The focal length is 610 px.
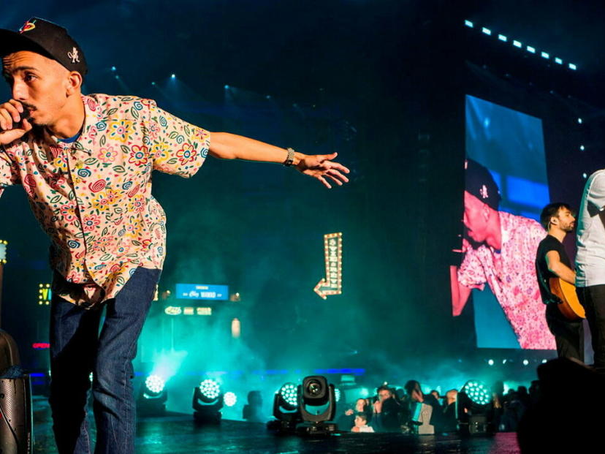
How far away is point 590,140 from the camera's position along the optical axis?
19.8 meters

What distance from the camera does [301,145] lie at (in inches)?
928

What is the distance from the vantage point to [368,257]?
69.1 feet

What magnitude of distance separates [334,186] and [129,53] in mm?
9094

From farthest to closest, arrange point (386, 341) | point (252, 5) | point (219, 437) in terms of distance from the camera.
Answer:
point (386, 341)
point (252, 5)
point (219, 437)

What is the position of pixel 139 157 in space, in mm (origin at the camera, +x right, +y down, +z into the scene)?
(-720, -307, 2687)

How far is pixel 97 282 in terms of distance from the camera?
267 cm

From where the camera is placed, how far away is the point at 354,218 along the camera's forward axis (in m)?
21.7

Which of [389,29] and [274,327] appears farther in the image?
[274,327]

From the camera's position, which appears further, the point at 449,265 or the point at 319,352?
the point at 319,352

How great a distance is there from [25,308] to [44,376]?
8462 mm

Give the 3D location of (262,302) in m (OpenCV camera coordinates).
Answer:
(-1.79, 3.38, 27.39)

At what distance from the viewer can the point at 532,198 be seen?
18237 millimetres

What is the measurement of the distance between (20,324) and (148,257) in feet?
77.9

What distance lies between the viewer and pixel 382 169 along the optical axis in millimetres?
19369

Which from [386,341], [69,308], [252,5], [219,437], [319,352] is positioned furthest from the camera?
[319,352]

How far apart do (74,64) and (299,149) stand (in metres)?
21.1

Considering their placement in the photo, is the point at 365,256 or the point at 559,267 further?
the point at 365,256

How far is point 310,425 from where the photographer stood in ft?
20.8

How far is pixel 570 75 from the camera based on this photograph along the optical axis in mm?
18166

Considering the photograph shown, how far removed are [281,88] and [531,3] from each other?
29.2ft

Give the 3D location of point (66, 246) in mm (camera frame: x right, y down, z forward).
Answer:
(-1064, 86, 2725)

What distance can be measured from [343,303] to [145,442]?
17692 mm
